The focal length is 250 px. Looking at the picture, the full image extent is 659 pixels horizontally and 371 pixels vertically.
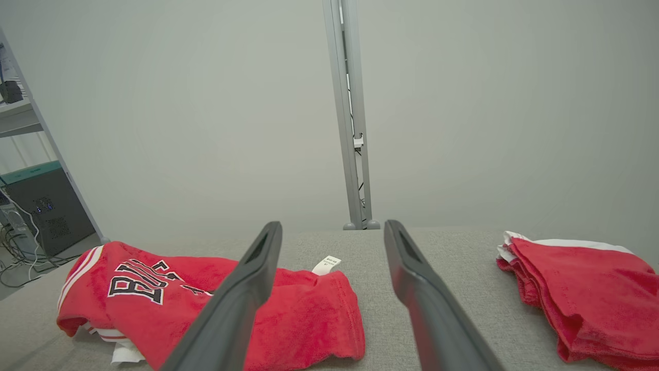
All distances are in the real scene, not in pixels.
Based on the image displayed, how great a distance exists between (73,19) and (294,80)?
0.66 metres

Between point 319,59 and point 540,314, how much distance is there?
62.1cm

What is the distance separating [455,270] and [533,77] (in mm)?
522

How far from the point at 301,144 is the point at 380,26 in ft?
1.13

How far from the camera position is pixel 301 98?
2.156 feet

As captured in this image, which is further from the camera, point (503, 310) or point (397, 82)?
point (397, 82)

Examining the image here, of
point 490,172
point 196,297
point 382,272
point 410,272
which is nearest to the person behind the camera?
point 410,272

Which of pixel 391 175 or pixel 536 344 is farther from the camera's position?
pixel 391 175

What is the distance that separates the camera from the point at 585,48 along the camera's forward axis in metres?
0.51

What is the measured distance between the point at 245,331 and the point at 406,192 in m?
0.68

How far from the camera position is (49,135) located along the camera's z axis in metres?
0.82

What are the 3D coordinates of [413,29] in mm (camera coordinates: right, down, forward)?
(199, -356, 570)

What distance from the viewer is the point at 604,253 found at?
0.836 feet

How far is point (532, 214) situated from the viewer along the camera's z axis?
65.5 centimetres

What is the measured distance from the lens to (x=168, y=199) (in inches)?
32.76

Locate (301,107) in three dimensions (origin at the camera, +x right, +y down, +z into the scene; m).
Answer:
(-0.065, -0.203, 0.665)

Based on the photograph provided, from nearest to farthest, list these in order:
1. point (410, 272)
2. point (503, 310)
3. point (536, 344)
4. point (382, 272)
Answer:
point (410, 272) → point (536, 344) → point (503, 310) → point (382, 272)

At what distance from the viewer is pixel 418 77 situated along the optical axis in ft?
1.97

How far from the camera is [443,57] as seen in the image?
577 mm

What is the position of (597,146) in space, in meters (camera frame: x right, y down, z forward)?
(0.641, -0.093, 0.568)

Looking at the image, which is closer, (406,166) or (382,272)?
(382,272)

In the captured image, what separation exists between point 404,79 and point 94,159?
100.0cm

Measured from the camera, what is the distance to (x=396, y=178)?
2.277ft
